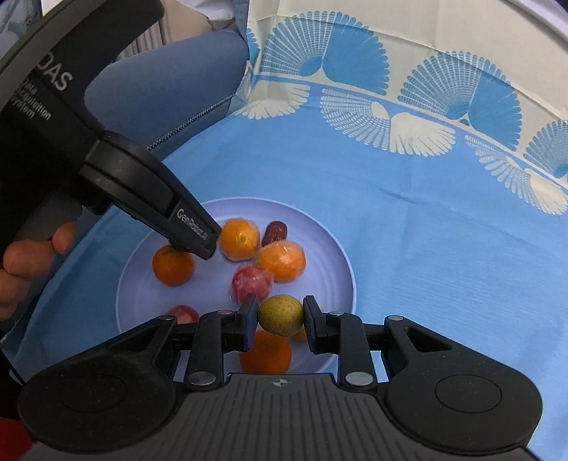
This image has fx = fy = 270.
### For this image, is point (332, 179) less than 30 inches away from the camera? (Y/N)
Y

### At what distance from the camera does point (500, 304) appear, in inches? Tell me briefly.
Looking through the camera, point (500, 304) is about 7.8 inches away.

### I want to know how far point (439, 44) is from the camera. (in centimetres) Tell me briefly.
Point (439, 44) is at a depth of 34.3 centimetres.

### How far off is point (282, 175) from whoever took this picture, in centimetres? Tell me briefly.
From the viewpoint of this photo, point (282, 175) is 34.0 centimetres away.

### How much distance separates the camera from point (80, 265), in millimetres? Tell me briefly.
The range from the camera to point (80, 265) is 227 millimetres.

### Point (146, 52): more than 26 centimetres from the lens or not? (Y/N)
Y

